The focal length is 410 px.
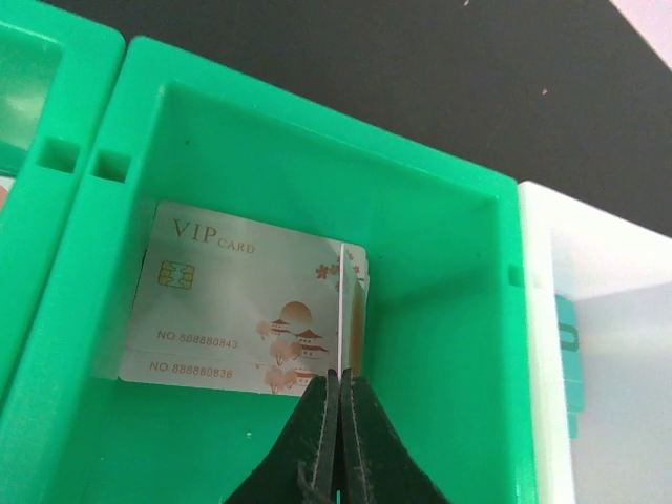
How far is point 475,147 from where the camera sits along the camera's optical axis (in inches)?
9.97

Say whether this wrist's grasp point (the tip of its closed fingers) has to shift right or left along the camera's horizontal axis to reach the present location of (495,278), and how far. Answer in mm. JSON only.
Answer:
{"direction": "right", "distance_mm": 47}

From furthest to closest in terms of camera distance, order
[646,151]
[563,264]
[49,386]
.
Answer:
[646,151], [563,264], [49,386]

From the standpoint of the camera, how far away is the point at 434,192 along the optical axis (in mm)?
131

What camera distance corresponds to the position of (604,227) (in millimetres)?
154

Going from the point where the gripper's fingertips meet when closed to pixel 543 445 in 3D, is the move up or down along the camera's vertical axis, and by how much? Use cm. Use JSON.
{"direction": "down", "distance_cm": 1.8}

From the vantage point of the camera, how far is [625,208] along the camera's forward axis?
30.7cm

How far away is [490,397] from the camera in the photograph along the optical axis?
4.55 inches

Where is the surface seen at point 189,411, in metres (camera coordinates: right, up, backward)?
(-0.052, -0.055, -0.145)

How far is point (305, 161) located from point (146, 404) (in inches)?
3.89

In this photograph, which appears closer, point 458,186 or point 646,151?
point 458,186

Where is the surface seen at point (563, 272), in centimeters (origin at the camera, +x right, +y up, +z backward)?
(10.6, -0.8, -19.2)

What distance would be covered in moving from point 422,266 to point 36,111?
0.133 m

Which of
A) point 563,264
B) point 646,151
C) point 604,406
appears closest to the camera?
point 563,264

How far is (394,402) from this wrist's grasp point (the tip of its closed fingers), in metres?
0.071

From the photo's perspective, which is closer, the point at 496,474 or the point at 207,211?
the point at 496,474

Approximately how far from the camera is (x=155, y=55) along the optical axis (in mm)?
96

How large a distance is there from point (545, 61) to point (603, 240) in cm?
22.2

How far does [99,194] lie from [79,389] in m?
0.038

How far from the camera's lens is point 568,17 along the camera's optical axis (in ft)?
1.164

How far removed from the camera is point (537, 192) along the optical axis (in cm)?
13.9

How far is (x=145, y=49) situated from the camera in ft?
0.312

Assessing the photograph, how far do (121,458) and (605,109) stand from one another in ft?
1.317

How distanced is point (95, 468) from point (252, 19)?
0.210m

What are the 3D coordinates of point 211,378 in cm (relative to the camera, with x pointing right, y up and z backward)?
(-4.4, -4.3, -14.3)

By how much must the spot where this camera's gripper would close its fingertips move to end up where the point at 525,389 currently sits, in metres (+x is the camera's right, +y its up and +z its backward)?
(0.052, -0.004, -0.018)

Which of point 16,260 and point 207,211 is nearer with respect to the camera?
point 16,260
